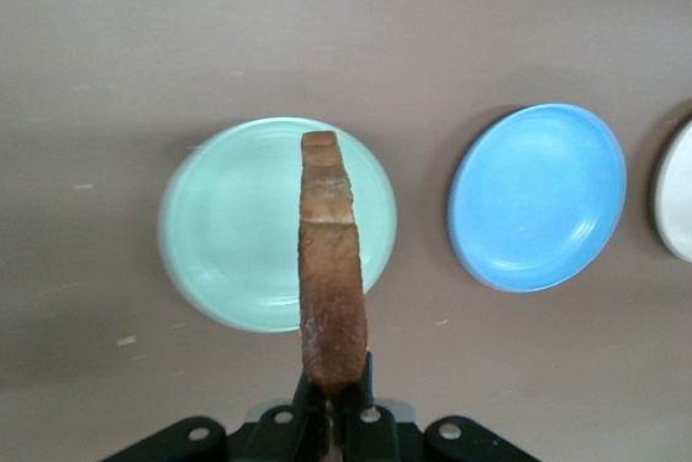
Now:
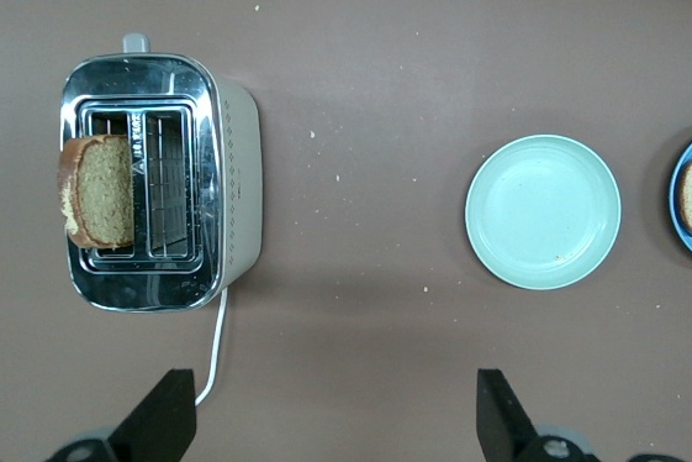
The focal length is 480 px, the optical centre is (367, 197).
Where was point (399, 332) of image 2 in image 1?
[120, 395]
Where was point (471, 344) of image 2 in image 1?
[227, 393]
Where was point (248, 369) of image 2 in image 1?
out of view
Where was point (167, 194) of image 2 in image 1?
out of view
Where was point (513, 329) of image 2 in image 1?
[281, 368]
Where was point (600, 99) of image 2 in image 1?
[384, 61]
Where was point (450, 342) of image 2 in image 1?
[197, 396]
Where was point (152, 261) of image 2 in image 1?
out of view
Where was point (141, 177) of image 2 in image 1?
out of view
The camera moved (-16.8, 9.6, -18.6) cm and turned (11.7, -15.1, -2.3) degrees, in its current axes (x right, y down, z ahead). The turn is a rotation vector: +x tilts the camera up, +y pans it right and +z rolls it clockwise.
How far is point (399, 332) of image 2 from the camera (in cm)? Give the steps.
Same point in image 1: (120, 395)
Lens distortion: small
Corrected for the turn = (120, 395) rotated by (-11.7, 15.1, 2.3) degrees = (238, 486)
Disparity in x = 238 − 399 = -161 px
Pixels from centre = 238 − 367 = -129 px
Depth = (focal length × move right − pixels from centre × move ahead) ÷ disparity = (480 × (-16.8) − (-129) × (-18.6)) ÷ (-161) = (-8064 − 2399.4) ÷ (-161) = -10463.4 ÷ (-161) = 65.0 cm
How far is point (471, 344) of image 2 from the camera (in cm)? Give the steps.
Same point in image 1: (227, 393)
Lens distortion: small
Corrected for the turn = (227, 393) rotated by (-11.7, 15.1, 2.3) degrees = (340, 504)
Disparity in y = 504 − 344 = 160 px
Pixels from centre = 504 − 197 = 307 px
Depth = (focal length × move down − pixels from centre × move ahead) ÷ disparity = (480 × 9.6 − 307 × (-18.6)) ÷ 160 = (4608 − (-5710.2)) ÷ 160 = 10318.2 ÷ 160 = 64.5 cm
